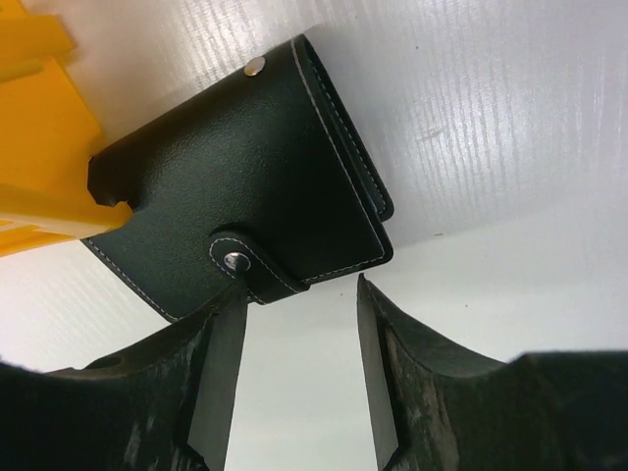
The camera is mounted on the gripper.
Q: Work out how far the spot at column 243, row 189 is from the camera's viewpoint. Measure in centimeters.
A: 12.6cm
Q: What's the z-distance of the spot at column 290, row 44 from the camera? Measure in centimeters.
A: 11.0cm
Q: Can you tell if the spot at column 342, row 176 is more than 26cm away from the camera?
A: Nope
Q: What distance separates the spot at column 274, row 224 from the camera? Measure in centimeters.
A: 13.2cm
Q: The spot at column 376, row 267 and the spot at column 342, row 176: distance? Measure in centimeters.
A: 5.7cm
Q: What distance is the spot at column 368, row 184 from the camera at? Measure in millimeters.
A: 132mm
